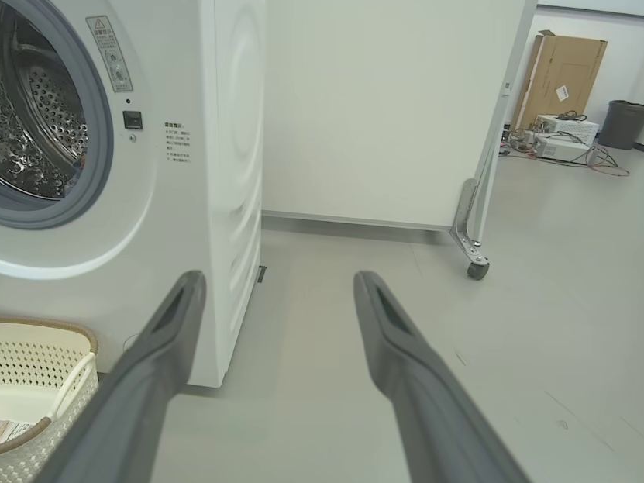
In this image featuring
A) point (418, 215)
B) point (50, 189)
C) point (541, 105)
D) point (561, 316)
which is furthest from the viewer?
point (541, 105)

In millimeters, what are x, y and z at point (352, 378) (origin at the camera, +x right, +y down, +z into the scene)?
(59, 271, 738)

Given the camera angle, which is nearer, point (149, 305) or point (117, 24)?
point (117, 24)

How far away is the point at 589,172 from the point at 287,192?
2.117 meters

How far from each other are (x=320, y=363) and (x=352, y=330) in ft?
0.456

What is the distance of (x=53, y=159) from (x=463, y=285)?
103.4 centimetres

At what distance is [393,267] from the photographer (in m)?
1.151

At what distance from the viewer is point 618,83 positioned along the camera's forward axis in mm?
3687

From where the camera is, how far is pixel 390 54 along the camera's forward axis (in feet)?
3.366

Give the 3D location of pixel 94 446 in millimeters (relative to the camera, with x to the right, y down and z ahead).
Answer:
(-38, 34, 55)

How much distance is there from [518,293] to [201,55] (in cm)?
101.3

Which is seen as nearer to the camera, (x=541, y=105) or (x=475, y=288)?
(x=475, y=288)

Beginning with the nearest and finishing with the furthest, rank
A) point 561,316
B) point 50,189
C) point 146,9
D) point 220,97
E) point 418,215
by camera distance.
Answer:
point 146,9
point 220,97
point 50,189
point 561,316
point 418,215

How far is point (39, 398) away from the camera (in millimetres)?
565

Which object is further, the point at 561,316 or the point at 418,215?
the point at 418,215

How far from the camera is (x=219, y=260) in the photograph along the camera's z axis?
54.3 cm

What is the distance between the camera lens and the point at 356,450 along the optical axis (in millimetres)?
597

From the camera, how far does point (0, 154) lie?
569 millimetres

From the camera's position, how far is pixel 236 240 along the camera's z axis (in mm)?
668

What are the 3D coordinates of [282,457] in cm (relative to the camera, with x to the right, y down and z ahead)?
(-6.1, 34.3, 56.5)

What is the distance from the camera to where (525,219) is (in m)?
1.599

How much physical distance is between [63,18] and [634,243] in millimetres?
1806

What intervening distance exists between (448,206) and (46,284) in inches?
42.25
